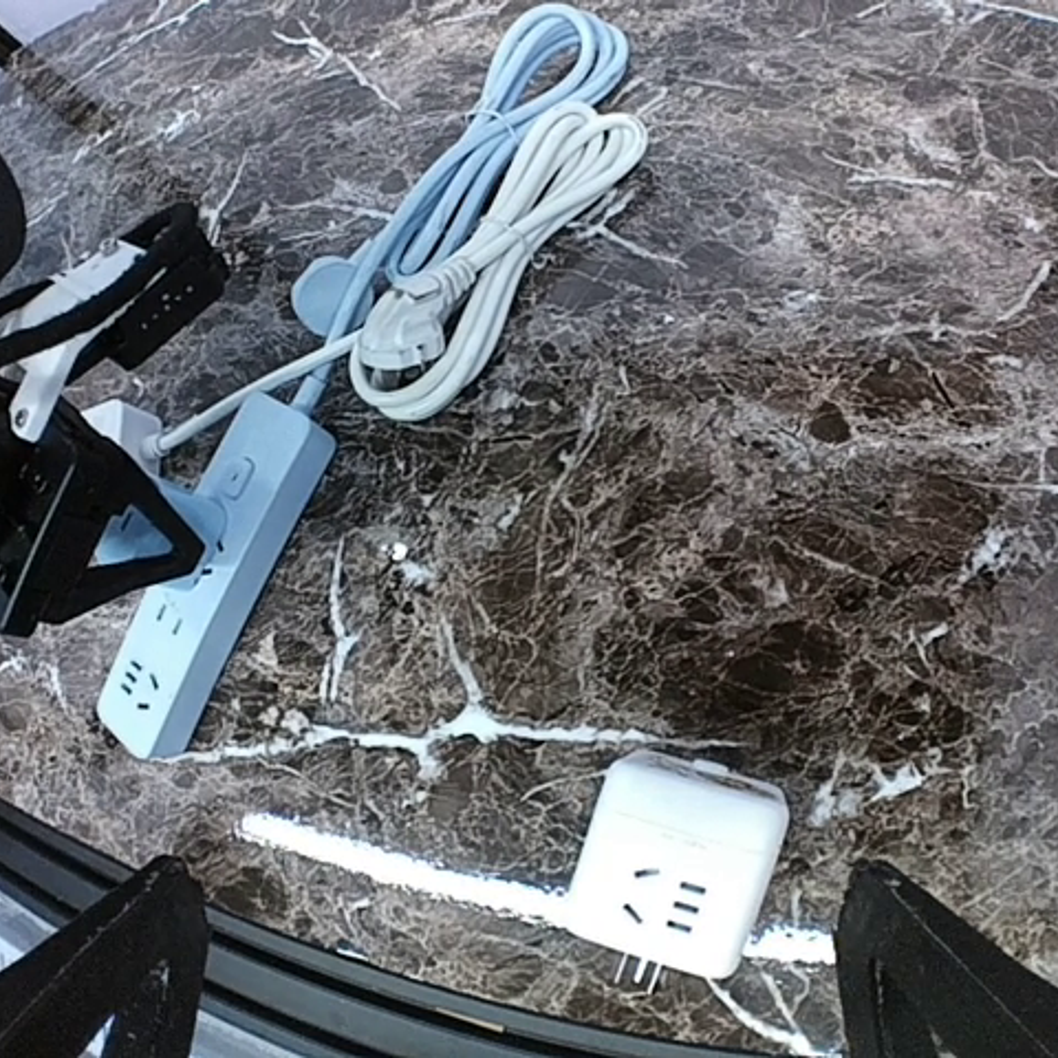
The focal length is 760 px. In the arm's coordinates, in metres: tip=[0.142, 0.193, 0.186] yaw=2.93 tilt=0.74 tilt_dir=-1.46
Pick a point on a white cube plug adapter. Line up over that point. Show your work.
White cube plug adapter: at (686, 836)
Going straight down, the gripper lands at: (644, 807)
Offset right in the image ≈ 0.012 m
Offset up in the image ≈ -0.009 m
Image right, in the arm's axes = (cos(yaw), sin(yaw)) = (cos(2.93), sin(2.93)) = (-0.978, 0.210)
Image up, in the arm's axes = (-sin(yaw), cos(yaw)) = (-0.210, -0.978)
Move = offset right × image right + offset up × image up = 0.012 × (-0.978, 0.210) + (-0.009) × (-0.210, -0.978) = (-0.010, 0.011) m
Goal = tip + move = (0.142, 0.193) + (-0.010, 0.011) = (0.132, 0.204) m
Distance to move = √((-0.010)² + 0.011²) = 0.015 m
Lined up before the move (within 0.02 m)? 0.015 < 0.02, so yes
